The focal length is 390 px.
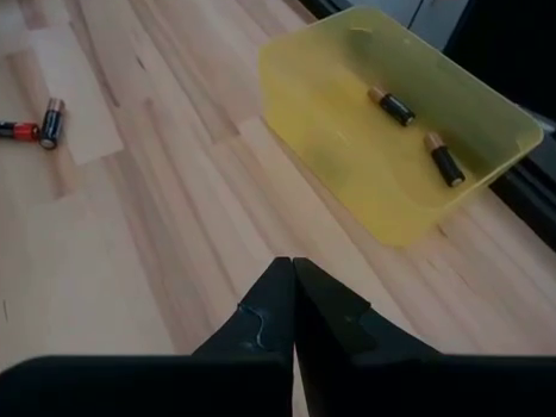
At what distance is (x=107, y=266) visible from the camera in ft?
0.86

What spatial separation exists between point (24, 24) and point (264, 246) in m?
0.37

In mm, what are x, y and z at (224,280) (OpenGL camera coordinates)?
(-38, -50, -266)

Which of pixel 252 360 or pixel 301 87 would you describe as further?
pixel 301 87

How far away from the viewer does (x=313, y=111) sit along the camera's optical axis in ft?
0.90

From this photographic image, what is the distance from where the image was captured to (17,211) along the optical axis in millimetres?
280

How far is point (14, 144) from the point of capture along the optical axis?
1.029ft

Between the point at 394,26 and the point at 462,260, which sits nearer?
the point at 462,260

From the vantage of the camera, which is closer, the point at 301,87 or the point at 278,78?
the point at 278,78

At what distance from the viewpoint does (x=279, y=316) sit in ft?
0.23

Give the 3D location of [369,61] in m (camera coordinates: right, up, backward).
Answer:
(0.085, 0.137, -0.365)

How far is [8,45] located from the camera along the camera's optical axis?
380 millimetres

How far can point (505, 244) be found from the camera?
0.30 m

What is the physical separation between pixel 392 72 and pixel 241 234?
0.664 ft

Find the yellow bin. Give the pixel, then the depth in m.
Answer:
[392,139], 0.345 m

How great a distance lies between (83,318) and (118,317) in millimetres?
22

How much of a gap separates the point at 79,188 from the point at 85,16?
0.24 meters

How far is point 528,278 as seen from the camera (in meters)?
0.28
